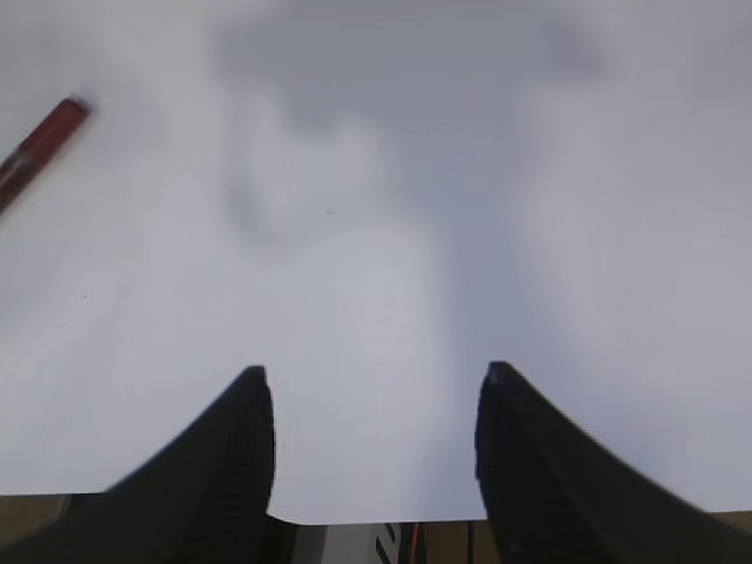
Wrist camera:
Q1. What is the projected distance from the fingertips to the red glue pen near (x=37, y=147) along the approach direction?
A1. I'd say 174 millimeters.

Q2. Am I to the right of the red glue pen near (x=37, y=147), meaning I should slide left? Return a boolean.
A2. True

